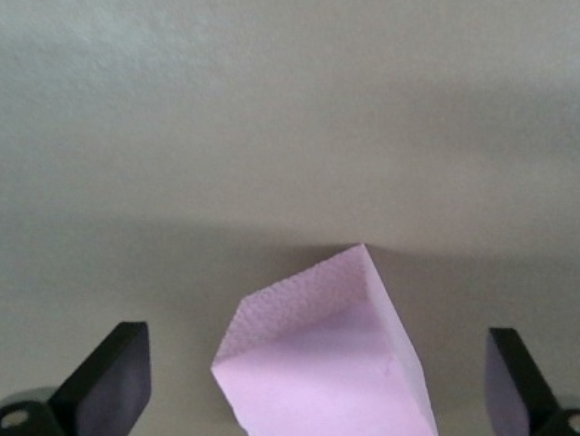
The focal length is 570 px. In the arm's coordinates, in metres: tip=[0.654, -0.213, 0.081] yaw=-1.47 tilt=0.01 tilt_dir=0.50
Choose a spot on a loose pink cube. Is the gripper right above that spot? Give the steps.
Loose pink cube: at (328, 371)
Going straight down, the gripper lands at: (323, 320)
Error right in the image ≈ 0.001 m
Error up in the image ≈ -0.018 m
Image right, in the arm's axes = (cos(yaw), sin(yaw)) = (cos(-1.47), sin(-1.47)) = (0.101, -0.995)
Image up, in the arm's axes = (-sin(yaw), cos(yaw)) = (0.995, 0.101)
Move = error right * image right + error up * image up = 0.001 * (0.101, -0.995) + (-0.018) * (0.995, 0.101) = (-0.018, -0.003) m
Goal = tip + move = (0.654, -0.213) + (-0.018, -0.003) = (0.636, -0.216) m
Distance to move = sqrt((-0.018)^2 + (-0.003)^2) = 0.018 m
Lined up (within 0.02 m)? 0.018 < 0.02, so yes
